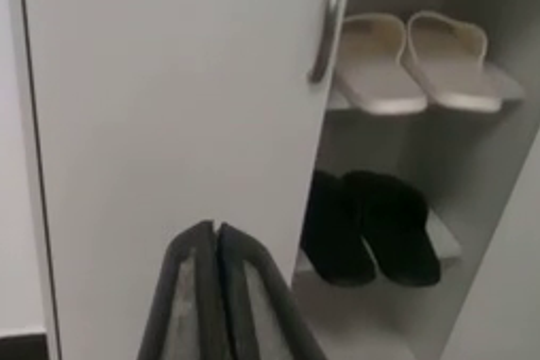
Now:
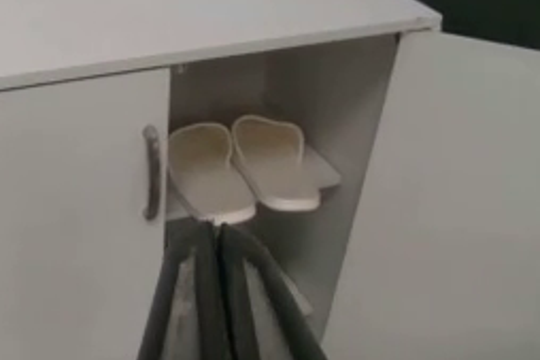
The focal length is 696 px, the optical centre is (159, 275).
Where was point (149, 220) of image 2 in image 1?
[313, 84]
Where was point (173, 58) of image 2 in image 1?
out of view
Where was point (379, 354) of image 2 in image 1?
out of view
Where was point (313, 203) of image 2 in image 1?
[494, 105]
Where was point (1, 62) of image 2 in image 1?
out of view
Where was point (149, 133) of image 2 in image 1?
out of view
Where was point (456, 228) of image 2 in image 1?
out of view
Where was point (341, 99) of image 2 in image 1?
out of view
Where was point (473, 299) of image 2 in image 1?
out of view
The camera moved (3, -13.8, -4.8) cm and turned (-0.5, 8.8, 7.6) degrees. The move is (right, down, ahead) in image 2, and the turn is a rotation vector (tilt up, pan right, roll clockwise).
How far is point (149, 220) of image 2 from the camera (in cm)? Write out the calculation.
In image 1: (313, 84)
Lens distortion: small
Without the rotation = (313, 84) rotated by (0.5, -8.8, -7.6) degrees = (178, 70)
Disparity in y = 70 - 220 = -150 px
Pixels from centre = 70 - 275 = -205 px
Depth = (focal length * move down - pixels from centre * move ahead) / disparity = (696 * (-13.8) - (-205) * (-4.8)) / (-150) = (-9604.8 - 984) / (-150) = -10588.8 / (-150) = 70.6 cm
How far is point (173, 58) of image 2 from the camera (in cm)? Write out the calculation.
In image 1: out of view, so can't triangulate
Depth by eye: about 59.8 cm
